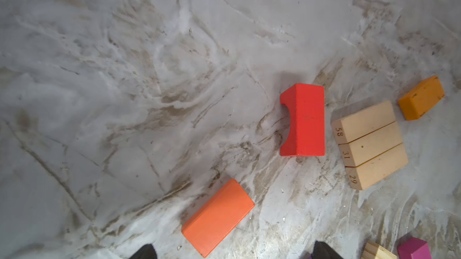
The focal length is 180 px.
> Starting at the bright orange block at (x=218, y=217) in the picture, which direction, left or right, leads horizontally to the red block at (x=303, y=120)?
right
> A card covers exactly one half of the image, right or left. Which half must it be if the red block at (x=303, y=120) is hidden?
right
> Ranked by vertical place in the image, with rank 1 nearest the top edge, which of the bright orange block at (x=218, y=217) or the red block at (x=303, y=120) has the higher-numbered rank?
the bright orange block
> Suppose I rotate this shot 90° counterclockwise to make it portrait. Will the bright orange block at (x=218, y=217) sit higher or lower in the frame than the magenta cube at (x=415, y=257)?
lower
